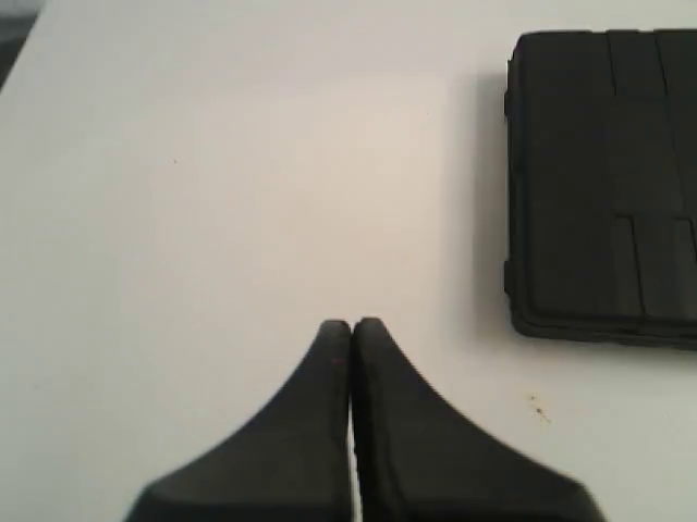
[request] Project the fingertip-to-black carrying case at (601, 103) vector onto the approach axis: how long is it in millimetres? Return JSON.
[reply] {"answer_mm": 329}
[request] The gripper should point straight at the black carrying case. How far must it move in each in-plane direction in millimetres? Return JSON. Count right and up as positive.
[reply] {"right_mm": 196, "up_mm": 21}
